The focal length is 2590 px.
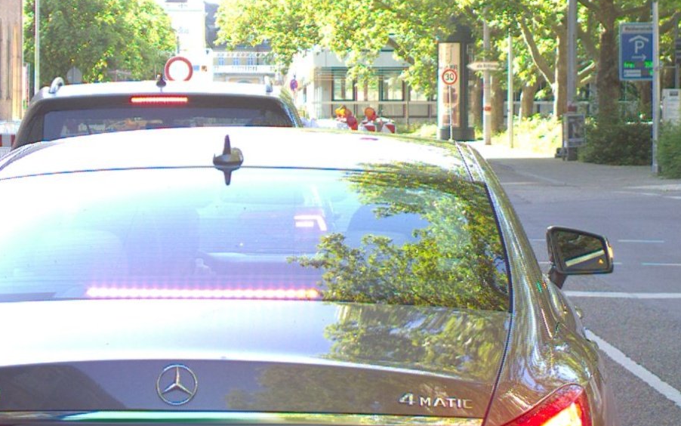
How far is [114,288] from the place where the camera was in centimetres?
578

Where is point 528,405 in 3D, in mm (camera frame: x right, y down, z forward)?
(368, 375, 5086)

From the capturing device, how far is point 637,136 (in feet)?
222

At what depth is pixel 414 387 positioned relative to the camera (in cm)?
511

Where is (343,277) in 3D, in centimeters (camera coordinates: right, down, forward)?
(1, 14, 577)

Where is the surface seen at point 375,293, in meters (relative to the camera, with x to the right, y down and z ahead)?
(0.07, 0.17, 5.55)

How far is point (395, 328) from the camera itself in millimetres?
5079

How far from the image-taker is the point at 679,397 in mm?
13655

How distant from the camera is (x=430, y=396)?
16.5 feet

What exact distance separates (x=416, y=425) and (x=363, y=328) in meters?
0.28

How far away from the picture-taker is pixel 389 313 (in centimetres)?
538

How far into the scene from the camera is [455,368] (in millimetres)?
5125

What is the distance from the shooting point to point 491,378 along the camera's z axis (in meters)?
5.09
